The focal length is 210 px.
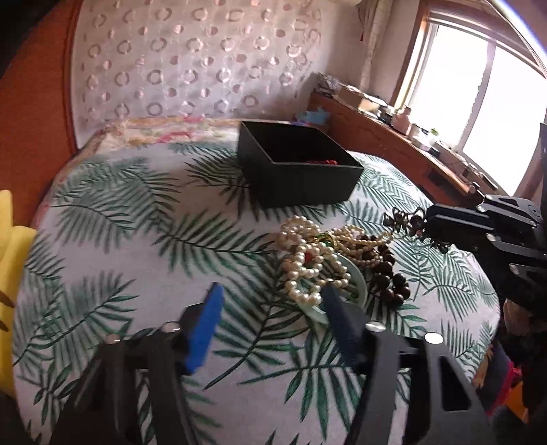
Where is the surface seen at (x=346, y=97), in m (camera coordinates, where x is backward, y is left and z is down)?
(-1.526, -0.660, -1.222)

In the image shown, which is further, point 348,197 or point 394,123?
point 394,123

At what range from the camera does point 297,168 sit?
0.198 meters

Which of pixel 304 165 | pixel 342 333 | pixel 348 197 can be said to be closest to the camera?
pixel 342 333

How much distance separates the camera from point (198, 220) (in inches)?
7.65

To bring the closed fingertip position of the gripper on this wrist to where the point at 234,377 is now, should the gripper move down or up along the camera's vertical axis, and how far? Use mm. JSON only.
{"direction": "down", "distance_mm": 57}

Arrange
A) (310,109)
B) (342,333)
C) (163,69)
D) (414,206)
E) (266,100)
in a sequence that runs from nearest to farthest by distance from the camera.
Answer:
(342,333)
(414,206)
(163,69)
(266,100)
(310,109)

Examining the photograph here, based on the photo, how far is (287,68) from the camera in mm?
1587

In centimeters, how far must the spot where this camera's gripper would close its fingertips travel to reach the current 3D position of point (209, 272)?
5.7

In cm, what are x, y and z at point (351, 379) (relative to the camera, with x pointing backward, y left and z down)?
(-11.9, -5.7, 10.6)

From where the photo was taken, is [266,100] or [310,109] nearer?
[266,100]

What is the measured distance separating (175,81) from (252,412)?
2.106m

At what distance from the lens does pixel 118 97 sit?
3.918ft

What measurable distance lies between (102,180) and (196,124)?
1.094 meters

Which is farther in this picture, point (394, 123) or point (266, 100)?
point (266, 100)

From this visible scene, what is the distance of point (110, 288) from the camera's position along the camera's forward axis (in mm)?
124

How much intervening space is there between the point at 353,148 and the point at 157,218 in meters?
1.746

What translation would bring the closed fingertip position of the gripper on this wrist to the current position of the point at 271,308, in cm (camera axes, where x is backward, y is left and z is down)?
(-2.0, 0.1, 2.1)

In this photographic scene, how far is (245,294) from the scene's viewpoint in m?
0.153

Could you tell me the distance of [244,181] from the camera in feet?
0.832

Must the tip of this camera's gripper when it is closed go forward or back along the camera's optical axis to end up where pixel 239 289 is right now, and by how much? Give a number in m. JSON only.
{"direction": "forward", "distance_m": 0.025}

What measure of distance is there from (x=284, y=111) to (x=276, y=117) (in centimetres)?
11.6

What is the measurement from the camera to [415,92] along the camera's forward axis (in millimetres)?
1323

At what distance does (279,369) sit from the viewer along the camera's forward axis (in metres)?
0.118

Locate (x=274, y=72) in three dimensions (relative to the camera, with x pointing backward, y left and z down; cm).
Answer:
(-159.7, -1.4, -154.3)

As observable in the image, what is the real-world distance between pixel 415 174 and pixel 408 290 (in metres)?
1.323

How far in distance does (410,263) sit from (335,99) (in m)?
1.998
